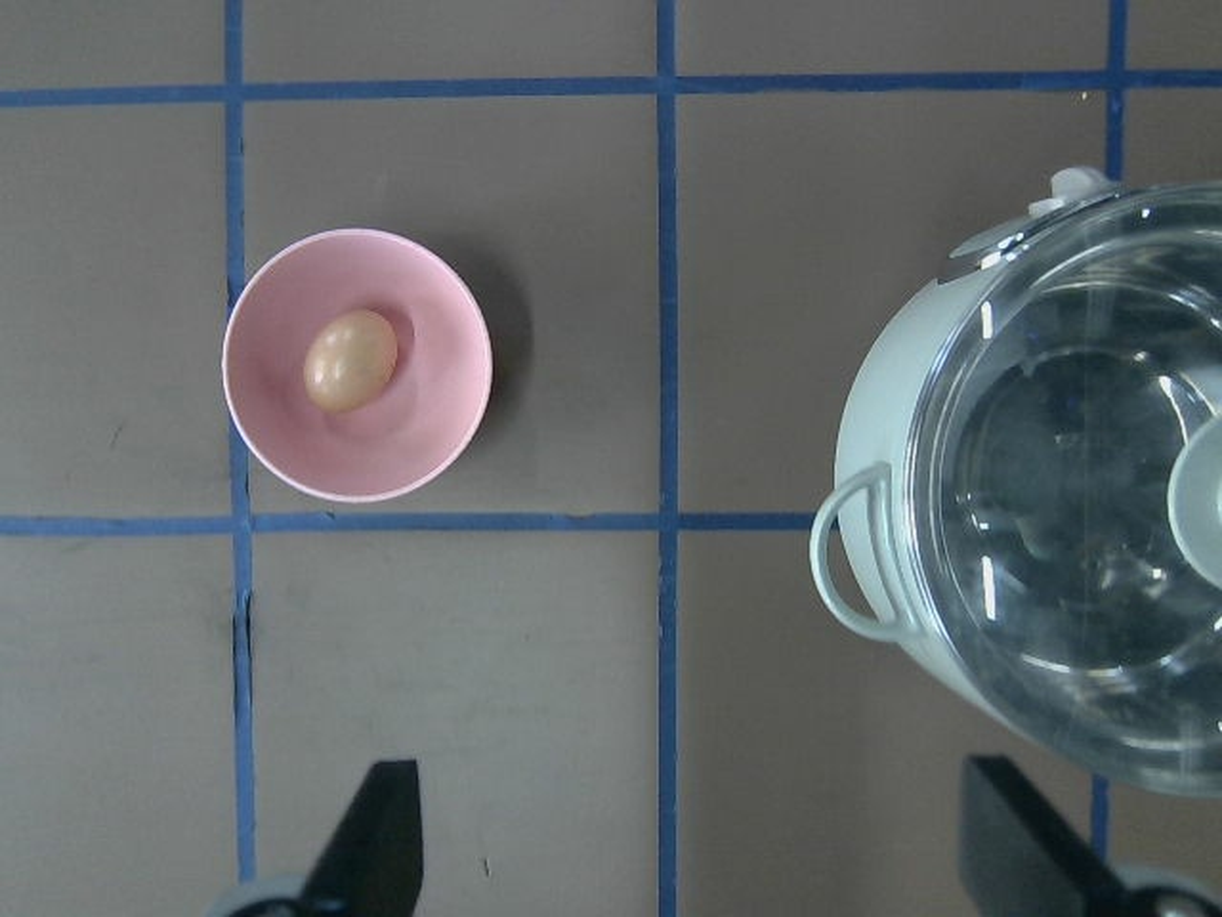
Question: is the egg at (354, 352) thinner than 10 centimetres across
Yes or no?
Answer: yes

Question: Find the distance between the lid at (1066, 396) and the egg at (354, 352). Write numbers in words.
Answer: thirty-six centimetres

Question: From the camera, how far is the lid at (1066, 396)? Write numbers in words.
Answer: forty-four centimetres

